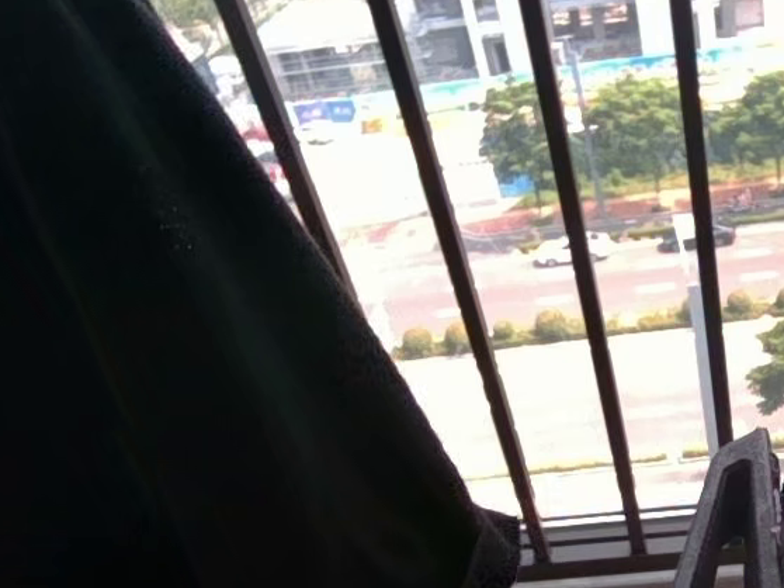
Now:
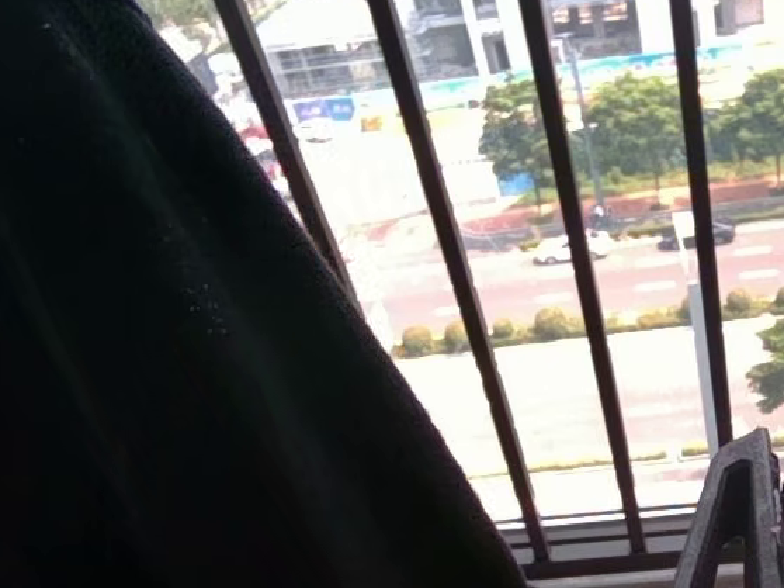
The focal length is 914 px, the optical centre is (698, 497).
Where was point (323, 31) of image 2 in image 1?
[324, 33]
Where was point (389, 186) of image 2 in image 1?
[391, 188]
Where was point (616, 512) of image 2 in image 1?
[615, 514]
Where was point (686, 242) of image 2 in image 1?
[686, 244]
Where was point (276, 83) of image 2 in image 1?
[276, 85]
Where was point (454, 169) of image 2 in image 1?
[455, 171]
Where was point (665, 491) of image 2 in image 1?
[665, 493]
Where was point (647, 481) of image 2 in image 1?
[647, 483]
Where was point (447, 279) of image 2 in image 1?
[448, 280]
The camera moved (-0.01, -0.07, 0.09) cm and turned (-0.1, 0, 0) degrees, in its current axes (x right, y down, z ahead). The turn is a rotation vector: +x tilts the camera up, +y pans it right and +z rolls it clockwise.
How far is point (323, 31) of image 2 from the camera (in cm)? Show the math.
Match in image 1: (324, 33)
Lens distortion: small
Corrected for the turn = (324, 33) rotated by (0.1, 0, 0) degrees = (324, 31)
Parallax in x = 324 - 323 = 1 px, too small to triangulate
Depth ≈ 85.0 cm
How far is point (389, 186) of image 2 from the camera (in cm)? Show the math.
Match in image 1: (391, 188)
Lens distortion: small
Corrected for the turn = (391, 188) rotated by (0.1, 0, 0) degrees = (391, 186)
Parallax in x = 391 - 389 = 2 px, too small to triangulate
Depth ≈ 94.7 cm
